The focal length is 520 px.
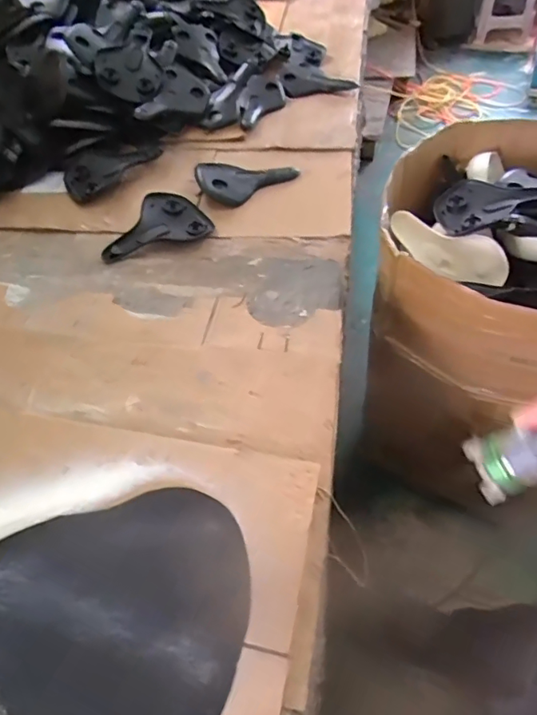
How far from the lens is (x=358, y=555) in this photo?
4.612 ft

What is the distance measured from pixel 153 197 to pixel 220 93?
0.508 metres

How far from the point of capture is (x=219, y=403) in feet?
2.677

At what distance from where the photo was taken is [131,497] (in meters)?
0.711

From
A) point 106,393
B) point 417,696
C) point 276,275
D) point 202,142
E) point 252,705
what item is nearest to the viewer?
point 252,705

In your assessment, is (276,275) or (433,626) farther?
(433,626)

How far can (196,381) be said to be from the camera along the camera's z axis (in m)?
0.847

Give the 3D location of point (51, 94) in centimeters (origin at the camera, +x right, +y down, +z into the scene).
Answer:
(-57.8, -70.0, 136.0)

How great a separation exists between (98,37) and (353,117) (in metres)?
0.761

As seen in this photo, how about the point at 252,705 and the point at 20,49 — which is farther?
the point at 20,49

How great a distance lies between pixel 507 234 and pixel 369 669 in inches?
42.01

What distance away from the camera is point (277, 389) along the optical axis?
82.5 centimetres

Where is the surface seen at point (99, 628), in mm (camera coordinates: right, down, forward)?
(-204, 327, 625)

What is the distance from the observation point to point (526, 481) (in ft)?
0.978

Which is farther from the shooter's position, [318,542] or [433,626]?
[433,626]

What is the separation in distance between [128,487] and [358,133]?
118.7cm

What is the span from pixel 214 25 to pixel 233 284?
1229 mm

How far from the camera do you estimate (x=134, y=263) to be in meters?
1.102

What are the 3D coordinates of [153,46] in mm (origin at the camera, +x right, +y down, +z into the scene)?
(-340, -921, 1513)

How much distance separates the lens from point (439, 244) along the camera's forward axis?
1.083 meters

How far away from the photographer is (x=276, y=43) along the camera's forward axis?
5.794 ft

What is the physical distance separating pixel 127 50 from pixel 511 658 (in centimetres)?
188.3

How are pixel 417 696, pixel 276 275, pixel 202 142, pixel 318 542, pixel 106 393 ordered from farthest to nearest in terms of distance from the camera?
pixel 202 142 > pixel 417 696 > pixel 276 275 > pixel 106 393 > pixel 318 542
